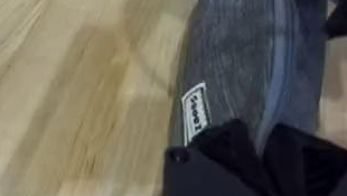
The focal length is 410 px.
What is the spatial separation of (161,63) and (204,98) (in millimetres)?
80

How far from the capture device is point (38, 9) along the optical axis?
1.048 ft

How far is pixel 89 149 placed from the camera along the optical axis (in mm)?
255

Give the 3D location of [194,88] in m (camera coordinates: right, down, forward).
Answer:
(0.012, -0.005, 0.244)

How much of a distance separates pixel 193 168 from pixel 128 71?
173mm

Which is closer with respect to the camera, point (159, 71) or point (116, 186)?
point (116, 186)

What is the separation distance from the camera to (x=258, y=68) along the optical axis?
21.8 centimetres

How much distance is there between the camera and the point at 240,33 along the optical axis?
23.3 cm

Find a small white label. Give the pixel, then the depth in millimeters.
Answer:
(195, 114), 235 millimeters

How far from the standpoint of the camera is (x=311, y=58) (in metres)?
0.240

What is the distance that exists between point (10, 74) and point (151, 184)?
126 mm

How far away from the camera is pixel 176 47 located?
1.044 feet

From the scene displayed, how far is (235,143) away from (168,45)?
7.06 inches

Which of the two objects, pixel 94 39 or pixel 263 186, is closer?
pixel 263 186

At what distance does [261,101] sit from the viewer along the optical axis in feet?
0.685

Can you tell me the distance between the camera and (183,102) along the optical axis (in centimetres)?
25.2

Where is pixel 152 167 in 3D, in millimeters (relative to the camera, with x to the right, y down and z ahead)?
(-13, 44, 255)

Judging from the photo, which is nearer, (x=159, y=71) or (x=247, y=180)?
(x=247, y=180)
